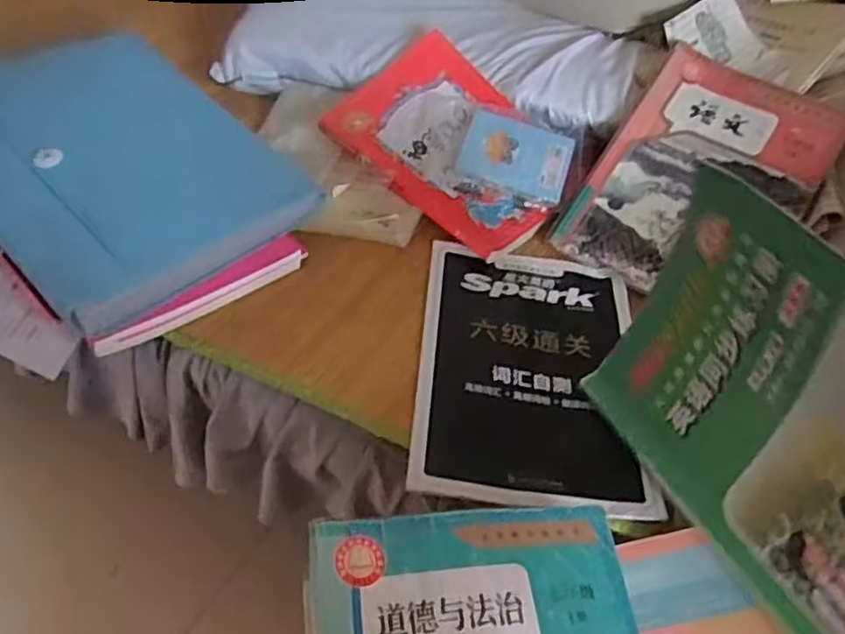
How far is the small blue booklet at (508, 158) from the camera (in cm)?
70.7
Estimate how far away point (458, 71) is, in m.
0.69
